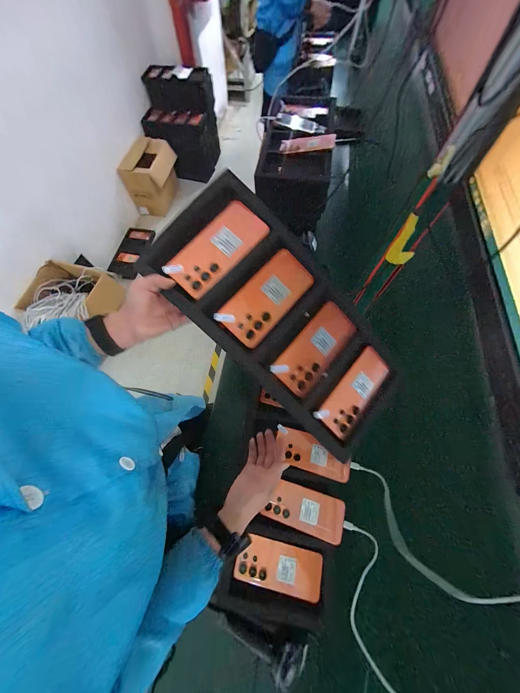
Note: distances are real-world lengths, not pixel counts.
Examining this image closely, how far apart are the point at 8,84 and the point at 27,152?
248 millimetres

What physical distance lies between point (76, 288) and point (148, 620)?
4.766ft

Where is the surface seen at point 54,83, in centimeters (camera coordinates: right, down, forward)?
(-99.0, -126.9, 110.0)

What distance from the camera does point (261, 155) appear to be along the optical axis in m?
0.765

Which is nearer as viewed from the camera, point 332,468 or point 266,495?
point 266,495

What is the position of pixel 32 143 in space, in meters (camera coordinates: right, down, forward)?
(-1.183, -1.059, 1.189)

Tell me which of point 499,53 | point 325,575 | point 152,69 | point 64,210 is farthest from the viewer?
point 152,69

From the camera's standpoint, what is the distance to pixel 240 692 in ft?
1.492

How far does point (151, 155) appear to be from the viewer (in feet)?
5.427

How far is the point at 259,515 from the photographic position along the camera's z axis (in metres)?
0.494

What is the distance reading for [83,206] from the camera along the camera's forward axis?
142.8cm

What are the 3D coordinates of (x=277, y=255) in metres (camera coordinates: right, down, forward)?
(0.029, -0.150, 0.379)

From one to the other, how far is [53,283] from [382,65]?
175.4cm

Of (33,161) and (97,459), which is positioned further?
(33,161)

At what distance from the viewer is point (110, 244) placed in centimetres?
165.0

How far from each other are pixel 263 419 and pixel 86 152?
177.6 centimetres

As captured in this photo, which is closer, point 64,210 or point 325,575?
point 325,575

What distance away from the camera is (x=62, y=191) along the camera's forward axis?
1.349 m

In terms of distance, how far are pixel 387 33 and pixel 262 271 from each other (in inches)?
45.33

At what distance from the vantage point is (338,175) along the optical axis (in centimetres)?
104.8

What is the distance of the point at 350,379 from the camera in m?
0.414

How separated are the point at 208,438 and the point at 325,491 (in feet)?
0.963

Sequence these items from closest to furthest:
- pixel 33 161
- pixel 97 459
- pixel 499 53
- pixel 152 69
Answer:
pixel 97 459 → pixel 499 53 → pixel 33 161 → pixel 152 69
